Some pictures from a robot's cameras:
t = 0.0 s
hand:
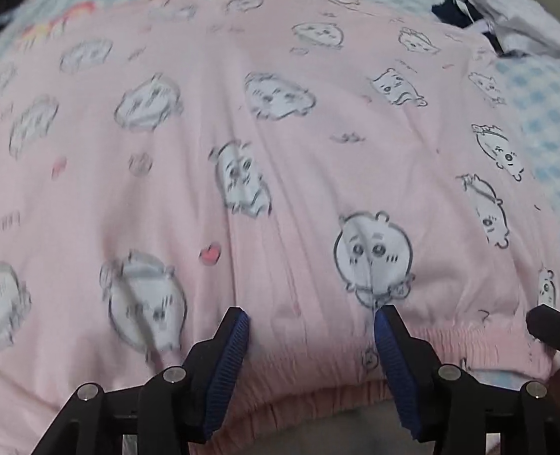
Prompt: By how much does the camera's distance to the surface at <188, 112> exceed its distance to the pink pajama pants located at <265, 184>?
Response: 0.027 m

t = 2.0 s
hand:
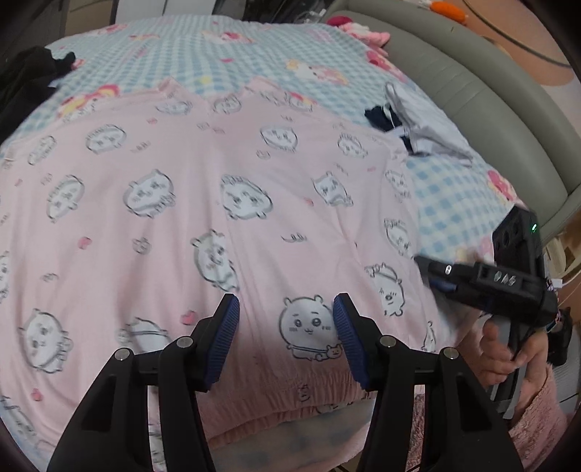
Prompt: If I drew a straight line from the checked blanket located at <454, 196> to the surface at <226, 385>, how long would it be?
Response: 0.356 m

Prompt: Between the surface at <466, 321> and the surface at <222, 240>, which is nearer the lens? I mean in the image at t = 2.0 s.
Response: the surface at <222, 240>

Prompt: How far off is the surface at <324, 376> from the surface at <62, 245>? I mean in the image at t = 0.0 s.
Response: 0.134 m

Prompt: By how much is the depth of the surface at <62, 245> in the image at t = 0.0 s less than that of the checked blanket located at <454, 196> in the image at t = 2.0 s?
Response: 0.135 m

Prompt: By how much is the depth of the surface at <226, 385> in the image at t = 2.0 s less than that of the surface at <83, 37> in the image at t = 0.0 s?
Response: 0.145 m

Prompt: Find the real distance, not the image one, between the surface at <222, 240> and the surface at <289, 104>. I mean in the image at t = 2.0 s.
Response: 0.230 m

